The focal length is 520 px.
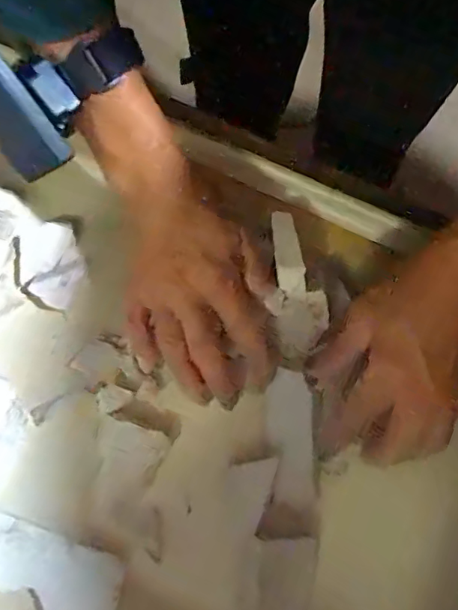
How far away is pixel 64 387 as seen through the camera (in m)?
0.38

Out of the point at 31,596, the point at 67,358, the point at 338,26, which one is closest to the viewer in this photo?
the point at 31,596

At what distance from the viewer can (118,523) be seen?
0.36 metres

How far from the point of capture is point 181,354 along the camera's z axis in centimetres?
35.1

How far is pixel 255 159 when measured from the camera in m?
0.41

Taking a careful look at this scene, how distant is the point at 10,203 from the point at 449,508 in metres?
0.40

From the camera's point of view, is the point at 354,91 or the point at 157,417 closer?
the point at 157,417

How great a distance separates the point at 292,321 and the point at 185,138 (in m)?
0.15

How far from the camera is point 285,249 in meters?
0.37

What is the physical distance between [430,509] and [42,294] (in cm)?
32.1

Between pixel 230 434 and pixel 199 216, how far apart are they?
15.1 centimetres

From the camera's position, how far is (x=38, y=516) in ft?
1.18

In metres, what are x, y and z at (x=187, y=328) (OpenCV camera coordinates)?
(-0.026, 0.014, 0.346)

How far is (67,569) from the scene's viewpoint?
352 mm

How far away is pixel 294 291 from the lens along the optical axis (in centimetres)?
36.5

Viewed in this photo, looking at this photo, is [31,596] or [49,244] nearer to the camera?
[31,596]

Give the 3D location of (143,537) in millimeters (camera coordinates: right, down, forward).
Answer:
(-54, 148, 359)

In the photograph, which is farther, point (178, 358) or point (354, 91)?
point (354, 91)

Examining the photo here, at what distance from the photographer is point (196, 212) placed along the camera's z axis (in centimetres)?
32.3

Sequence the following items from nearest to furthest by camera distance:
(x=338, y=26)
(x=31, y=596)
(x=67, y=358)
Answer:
(x=31, y=596)
(x=67, y=358)
(x=338, y=26)

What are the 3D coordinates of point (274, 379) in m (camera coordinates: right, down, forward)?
(0.032, 0.050, 0.365)

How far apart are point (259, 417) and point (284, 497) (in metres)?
0.05

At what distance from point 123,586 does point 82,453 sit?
84mm
